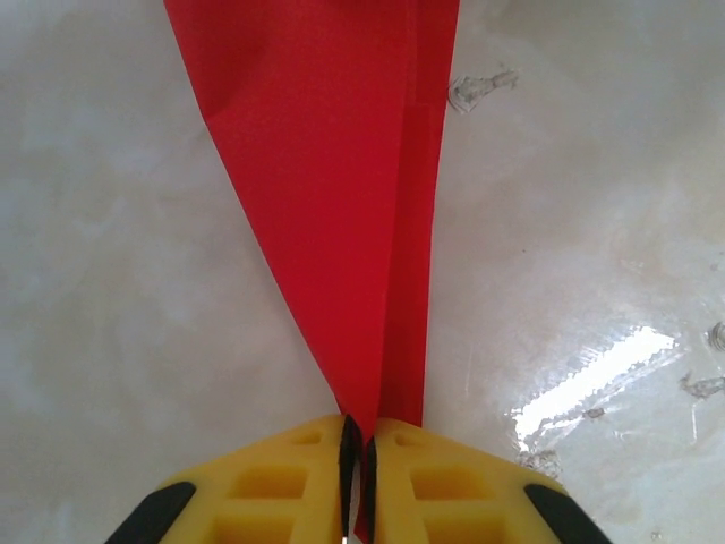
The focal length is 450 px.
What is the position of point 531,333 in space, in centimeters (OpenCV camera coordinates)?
(3.6, 1.2, 9.1)

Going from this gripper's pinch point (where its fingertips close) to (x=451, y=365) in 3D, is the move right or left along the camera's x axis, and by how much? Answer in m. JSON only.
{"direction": "right", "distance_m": 0.019}

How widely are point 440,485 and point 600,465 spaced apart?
42 mm

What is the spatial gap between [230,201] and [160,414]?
0.162 ft

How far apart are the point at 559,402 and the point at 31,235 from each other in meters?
0.120

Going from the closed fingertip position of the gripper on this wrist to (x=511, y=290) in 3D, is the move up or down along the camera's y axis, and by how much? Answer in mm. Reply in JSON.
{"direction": "up", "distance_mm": 31}

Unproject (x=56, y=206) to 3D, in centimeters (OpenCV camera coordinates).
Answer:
(-6.6, -1.5, 9.7)

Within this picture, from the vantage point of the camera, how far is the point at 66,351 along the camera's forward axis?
98 mm

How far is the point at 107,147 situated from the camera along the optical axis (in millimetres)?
96

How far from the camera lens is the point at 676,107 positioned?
0.087 metres

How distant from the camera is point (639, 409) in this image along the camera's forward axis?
9.1 centimetres

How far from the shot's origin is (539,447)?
9.2cm

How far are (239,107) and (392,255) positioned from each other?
4.4cm

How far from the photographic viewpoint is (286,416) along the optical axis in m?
0.096

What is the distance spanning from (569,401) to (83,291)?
0.107 metres

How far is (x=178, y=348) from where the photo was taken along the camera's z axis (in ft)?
0.317

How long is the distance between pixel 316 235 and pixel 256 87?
1.30 inches

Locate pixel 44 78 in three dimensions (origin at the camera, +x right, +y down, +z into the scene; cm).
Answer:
(-6.7, -4.3, 9.6)

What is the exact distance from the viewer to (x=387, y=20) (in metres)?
0.089

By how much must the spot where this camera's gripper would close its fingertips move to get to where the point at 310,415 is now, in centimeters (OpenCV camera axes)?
(-1.0, -0.4, 0.2)

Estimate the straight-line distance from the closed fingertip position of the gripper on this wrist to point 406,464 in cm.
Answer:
2.5

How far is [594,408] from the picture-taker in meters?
0.091
